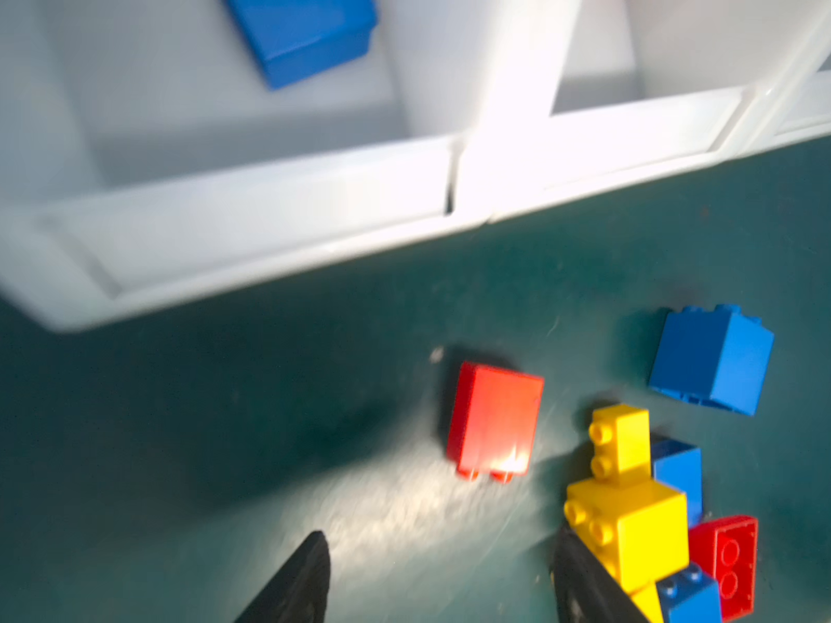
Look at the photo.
Would pulling the yellow lego at (620, 424) to the right bring it closer to the centre of the photo? -> No.
In pixel coordinates with the origin at the top-left and y increasing downward, which has the larger y value: the yellow lego at (620, 424) or the yellow brick at (631, 522)? -> The yellow brick.
To line the red lego at (496, 407) up horizontally with the yellow brick at (631, 522) in the image, which way should it not slide, left or right? -> Left.
In the camera view, does sliding the yellow brick at (631, 522) toward the red lego at (496, 407) mean moving it right or left? -> Left.
